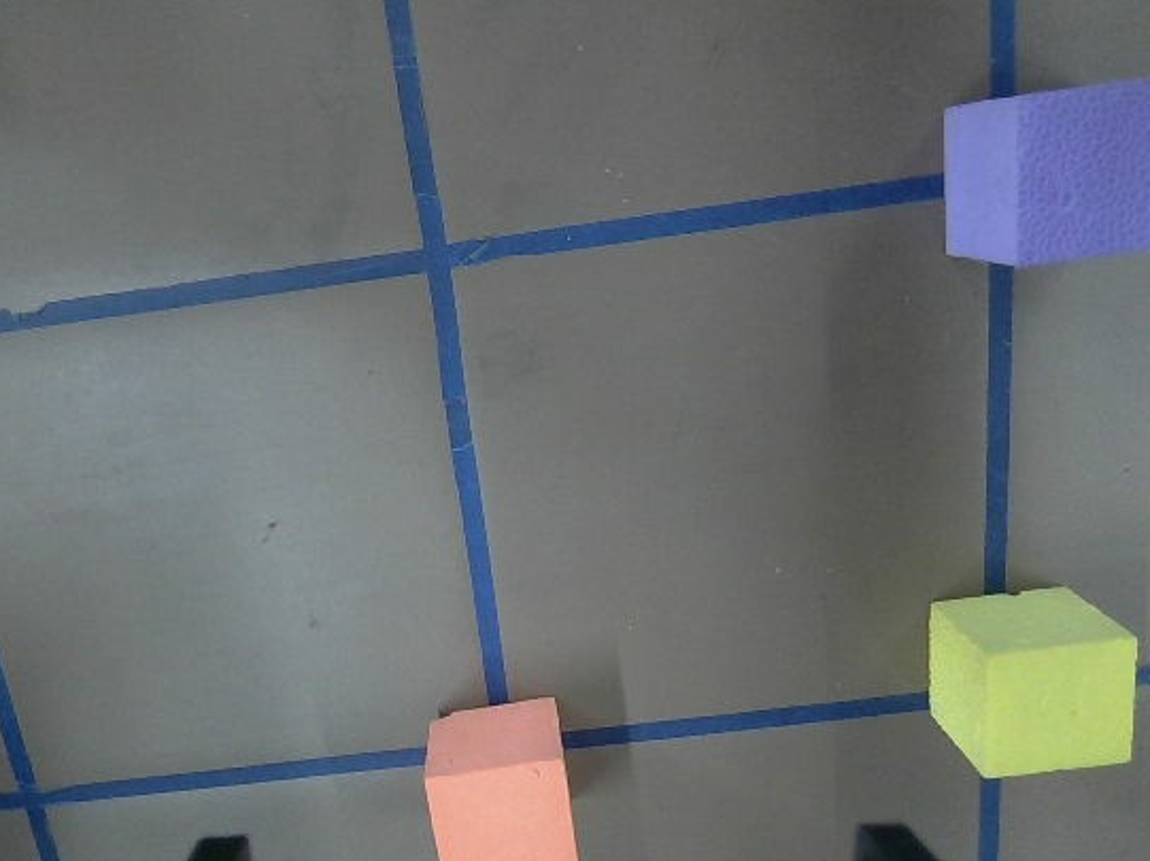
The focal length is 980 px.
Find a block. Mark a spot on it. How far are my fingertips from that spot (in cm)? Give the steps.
Where the fingertips would meet: at (549, 858), depth ≈ 16.0 cm
Block: at (1029, 670), depth ≈ 41.1 cm
Forward = object depth - fingertip depth = 41.1 - 16.0 = 25.1 cm
Right of the fingertips ≈ 21.8 cm
Down from the fingertips ≈ 1.6 cm
Total distance = sqrt(forward^2 + right^2 + down^2) = sqrt(25.1^2 + 21.8^2 + 1.6^2) = 33.3 cm
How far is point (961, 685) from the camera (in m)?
0.437
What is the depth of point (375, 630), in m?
0.477
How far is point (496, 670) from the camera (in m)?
0.481
